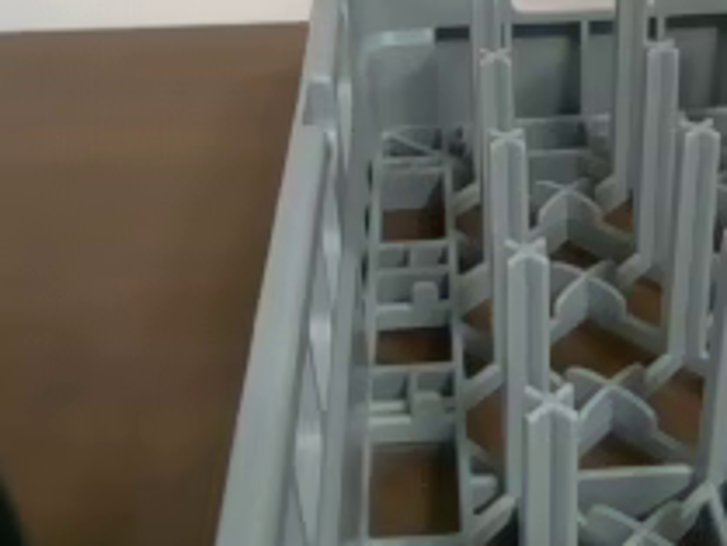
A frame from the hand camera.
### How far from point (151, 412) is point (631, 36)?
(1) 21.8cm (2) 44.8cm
1

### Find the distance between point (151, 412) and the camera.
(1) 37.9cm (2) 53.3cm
1

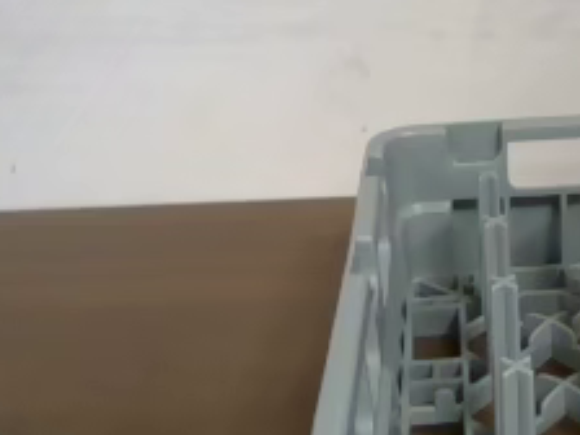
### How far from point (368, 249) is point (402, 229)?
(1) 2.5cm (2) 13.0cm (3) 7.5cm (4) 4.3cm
2

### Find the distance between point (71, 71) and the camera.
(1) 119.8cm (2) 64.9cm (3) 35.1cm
2

